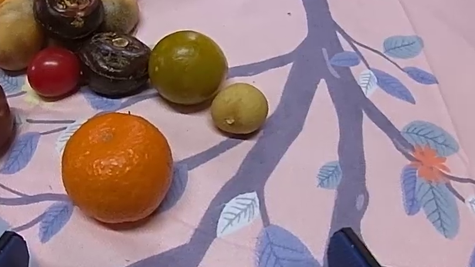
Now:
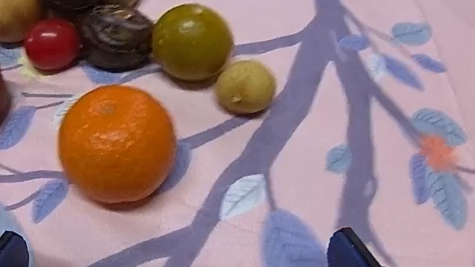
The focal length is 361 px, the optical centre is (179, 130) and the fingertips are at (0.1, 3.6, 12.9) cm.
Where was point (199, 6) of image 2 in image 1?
[193, 33]
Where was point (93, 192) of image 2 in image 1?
[96, 213]
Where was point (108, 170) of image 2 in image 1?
[108, 194]
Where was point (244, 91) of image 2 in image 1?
[237, 114]
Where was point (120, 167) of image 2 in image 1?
[119, 191]
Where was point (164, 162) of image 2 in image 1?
[161, 184]
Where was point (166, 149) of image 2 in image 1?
[163, 171]
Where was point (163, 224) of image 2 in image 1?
[162, 242]
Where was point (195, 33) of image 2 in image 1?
[189, 60]
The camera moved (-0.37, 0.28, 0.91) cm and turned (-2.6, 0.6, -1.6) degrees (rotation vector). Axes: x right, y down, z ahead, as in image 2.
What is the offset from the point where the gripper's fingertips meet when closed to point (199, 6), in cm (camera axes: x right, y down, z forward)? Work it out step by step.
In image 1: (193, 33)
Lens distortion: too large to triangulate
Depth by eye ~ 17.2 cm
Right of the camera ~ 1.0 cm
Down from the camera ~ -6.1 cm
From the fingertips = (right, down, depth) - fingertips = (1.0, -6.1, 17.2) - (0.1, 3.6, 12.9) = (0.9, -9.7, 4.3) cm
Between the fingers? no
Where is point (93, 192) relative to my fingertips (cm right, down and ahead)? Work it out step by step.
In image 1: (96, 213)
Lens distortion: small
Without the rotation = (96, 213) rotated by (2.6, -0.6, 1.6) degrees = (91, 194)
Disparity in x = 91 - 93 = -2 px, too small to triangulate
Depth by eye ~ 13.0 cm
Right of the camera = (x - centre x) * depth / focal length = (93 - 179) * 13.0 / 361 = -3.1 cm
Down from the camera = (y - centre y) * depth / focal length = (192 - 130) * 13.0 / 361 = 2.2 cm
From the fingertips = (right, down, depth) - fingertips = (-3.1, 2.2, 13.0) - (0.1, 3.6, 12.9) = (-3.2, -1.4, 0.1) cm
Between the fingers? maybe
